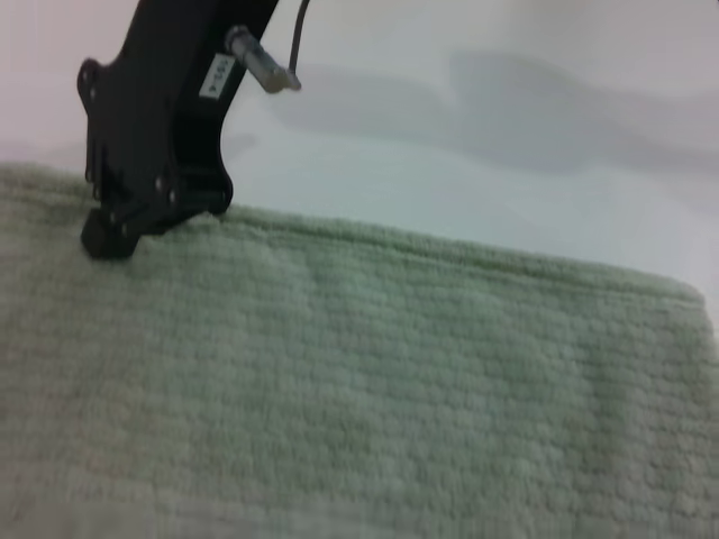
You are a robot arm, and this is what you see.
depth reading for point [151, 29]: 24.5 centimetres.
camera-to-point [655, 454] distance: 28.2 centimetres.
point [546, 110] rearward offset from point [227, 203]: 17.4 centimetres.
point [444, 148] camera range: 40.3 centimetres.
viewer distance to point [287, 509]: 25.3 centimetres.
